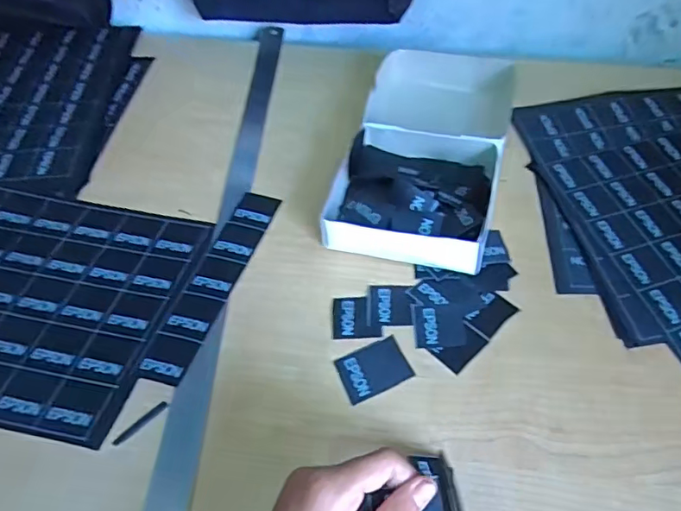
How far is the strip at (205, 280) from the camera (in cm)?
44.5
